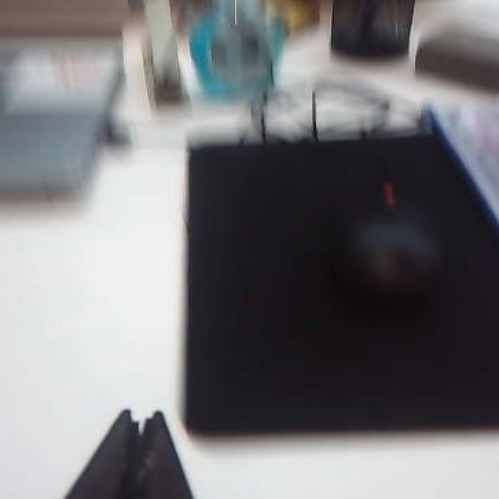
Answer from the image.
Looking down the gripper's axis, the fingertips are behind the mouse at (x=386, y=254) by 215 mm.
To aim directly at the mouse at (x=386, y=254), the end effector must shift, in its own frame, down.
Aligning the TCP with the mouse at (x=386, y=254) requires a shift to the right.
